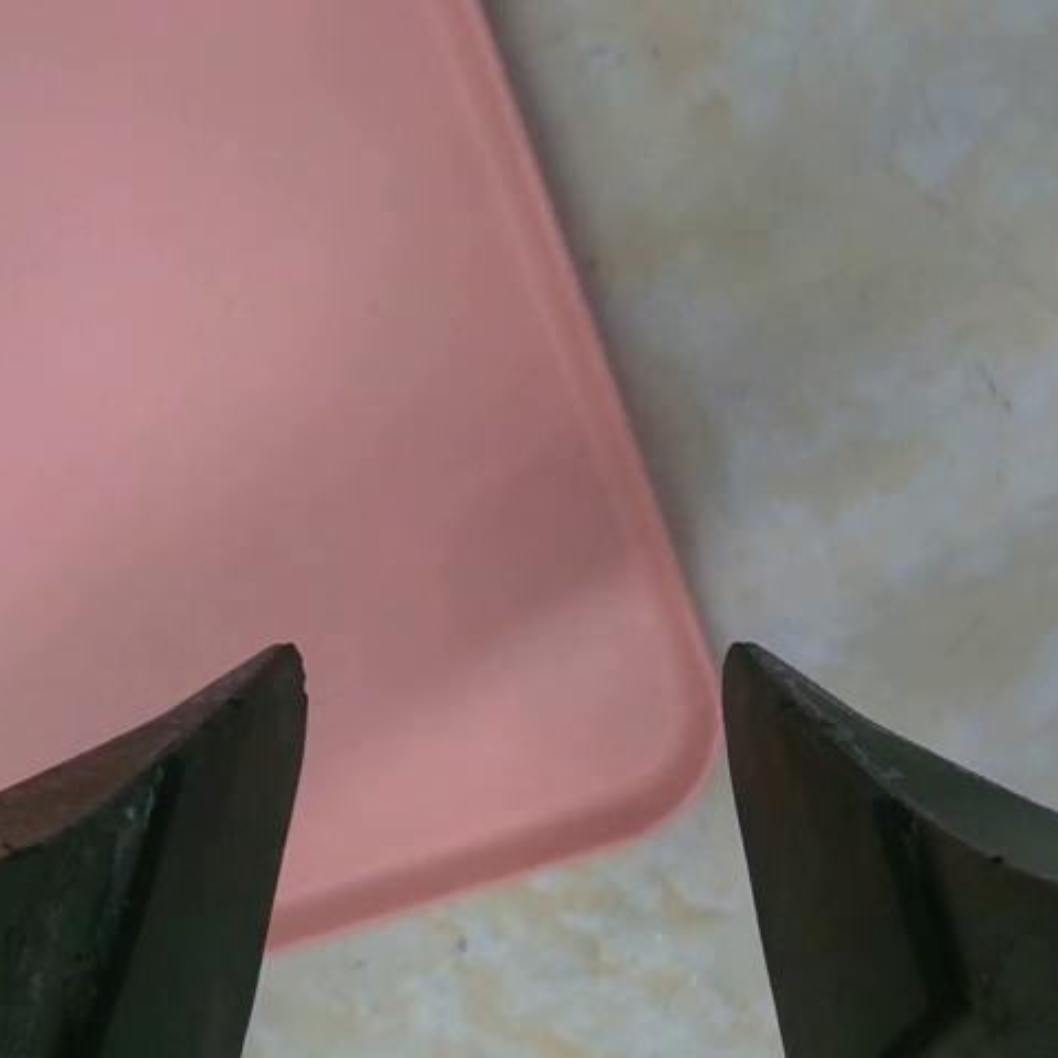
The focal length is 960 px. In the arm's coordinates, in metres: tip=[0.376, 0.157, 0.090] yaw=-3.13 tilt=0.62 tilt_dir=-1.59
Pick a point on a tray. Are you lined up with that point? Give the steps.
Tray: pixel (113, 395)
Going straight down, the gripper lands at: (511, 545)
Gap right in the image ≈ -0.089 m
Gap up in the image ≈ 0.034 m
Image right, in the arm's axes = (cos(yaw), sin(yaw)) = (cos(-3.13), sin(-3.13)) = (-1.000, -0.012)
Image up, in the arm's axes = (-sin(yaw), cos(yaw)) = (0.012, -1.000)
Move = gap right × image right + gap up × image up = -0.089 × (-1.000, -0.012) + 0.034 × (0.012, -1.000) = (0.089, -0.033) m
Target = tip + move = (0.376, 0.157) + (0.089, -0.033) = (0.465, 0.124) m
Distance to move = √(0.089² + (-0.033)²) = 0.095 m
Lined up (within 0.02 m)? 0.095 ≥ 0.02, so no
